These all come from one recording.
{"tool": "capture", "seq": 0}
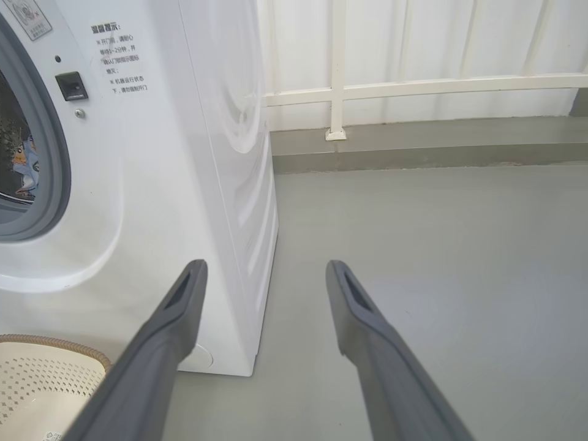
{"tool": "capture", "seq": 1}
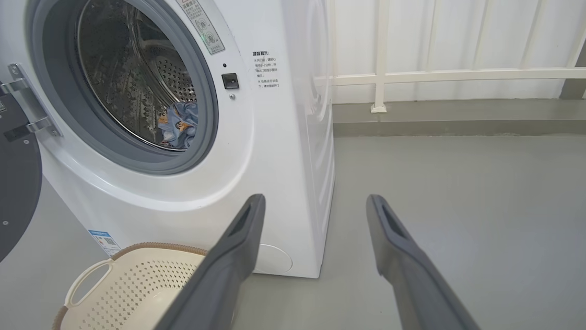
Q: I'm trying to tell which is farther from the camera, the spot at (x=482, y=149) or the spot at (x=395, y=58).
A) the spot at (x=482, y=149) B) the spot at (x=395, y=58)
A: B
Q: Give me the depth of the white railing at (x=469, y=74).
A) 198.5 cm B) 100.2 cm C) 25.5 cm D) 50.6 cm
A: B
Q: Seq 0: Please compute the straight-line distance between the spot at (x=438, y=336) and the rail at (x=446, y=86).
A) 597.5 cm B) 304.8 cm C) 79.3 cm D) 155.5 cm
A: C
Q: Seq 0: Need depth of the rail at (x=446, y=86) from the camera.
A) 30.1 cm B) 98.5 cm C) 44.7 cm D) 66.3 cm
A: B
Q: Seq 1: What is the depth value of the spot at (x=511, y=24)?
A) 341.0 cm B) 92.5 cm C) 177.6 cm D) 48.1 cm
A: B
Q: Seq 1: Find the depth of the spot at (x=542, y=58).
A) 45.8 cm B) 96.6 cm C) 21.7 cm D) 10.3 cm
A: B
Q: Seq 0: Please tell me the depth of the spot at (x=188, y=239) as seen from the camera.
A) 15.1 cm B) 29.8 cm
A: B
